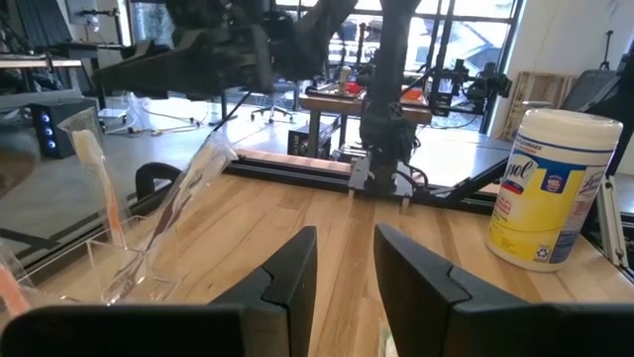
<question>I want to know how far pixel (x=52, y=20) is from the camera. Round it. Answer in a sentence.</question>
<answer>I'd estimate 329 cm.</answer>
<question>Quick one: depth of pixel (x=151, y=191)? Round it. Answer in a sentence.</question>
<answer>It's roughly 60 cm from the lens.</answer>
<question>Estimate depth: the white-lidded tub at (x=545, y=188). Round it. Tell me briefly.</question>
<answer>Around 40 cm.</answer>
